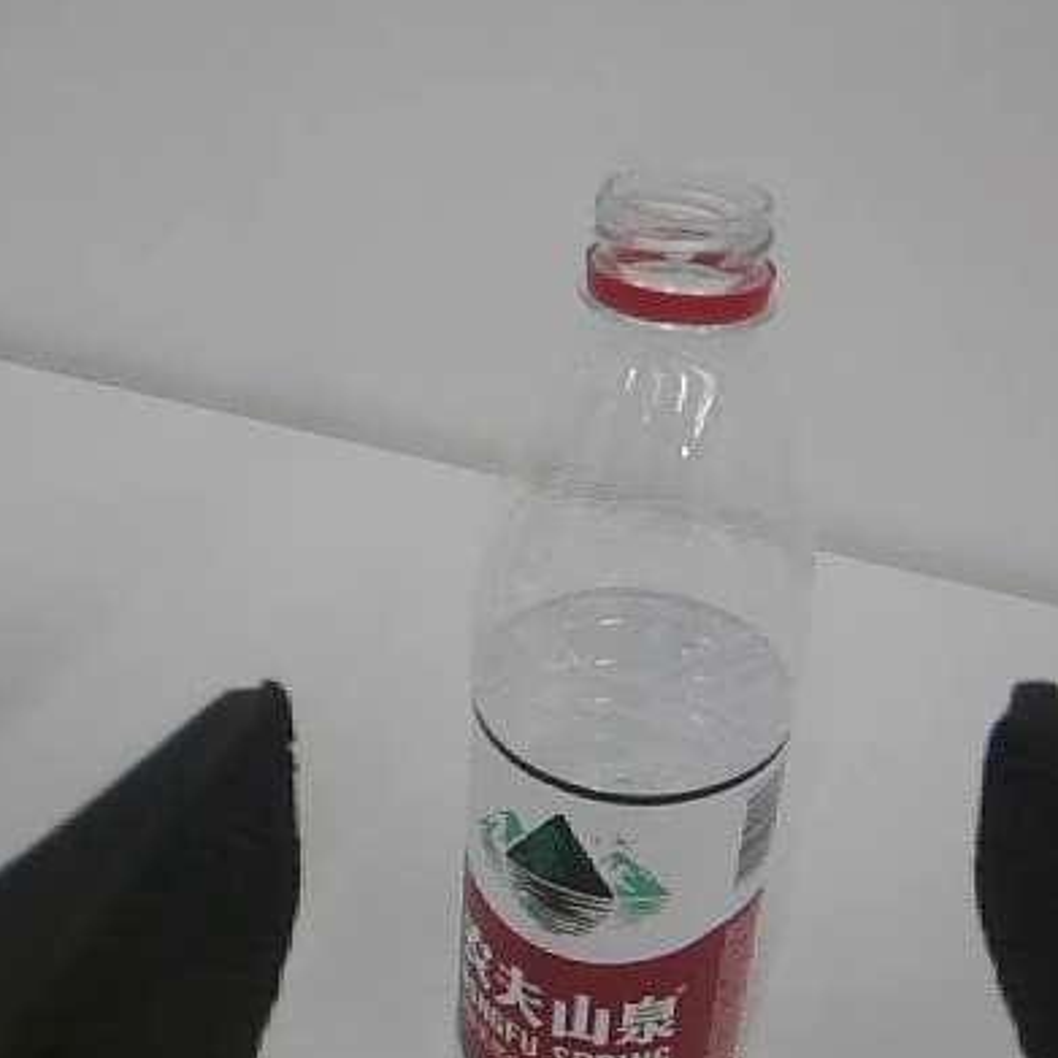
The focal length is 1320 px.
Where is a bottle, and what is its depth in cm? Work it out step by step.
Position in the image: (623, 772)
Opposite edges: (472, 651), (800, 688)
Apparent span = sqrt((800 - 472)^2 + (688 - 651)^2) = 330 px
True span ≈ 6.1 cm
Depth = focal length * true span / apparent span = 1320 * 6.1 / 330 = 24.4 cm
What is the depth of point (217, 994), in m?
0.099
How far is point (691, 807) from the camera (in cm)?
23.3
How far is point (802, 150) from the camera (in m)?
0.481
